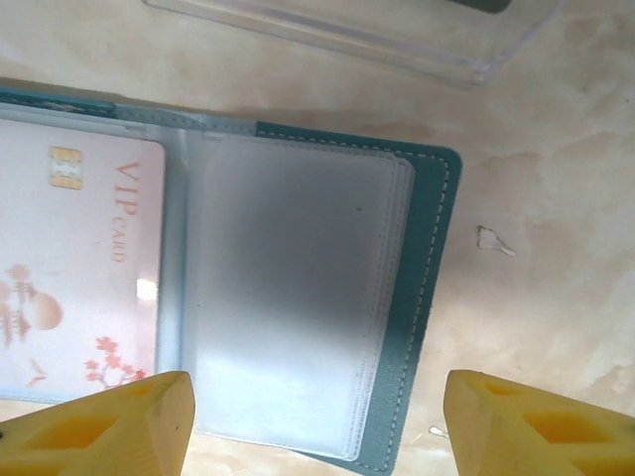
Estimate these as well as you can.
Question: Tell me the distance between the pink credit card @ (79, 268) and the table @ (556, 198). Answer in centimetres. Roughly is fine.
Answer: 15 centimetres

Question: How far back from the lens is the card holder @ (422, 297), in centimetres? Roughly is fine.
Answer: 11 centimetres

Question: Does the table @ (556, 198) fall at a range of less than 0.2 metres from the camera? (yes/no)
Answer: Yes

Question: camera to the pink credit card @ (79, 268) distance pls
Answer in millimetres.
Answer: 119 millimetres

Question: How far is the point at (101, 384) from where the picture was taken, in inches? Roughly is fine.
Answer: 5 inches

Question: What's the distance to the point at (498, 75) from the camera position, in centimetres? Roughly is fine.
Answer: 12 centimetres

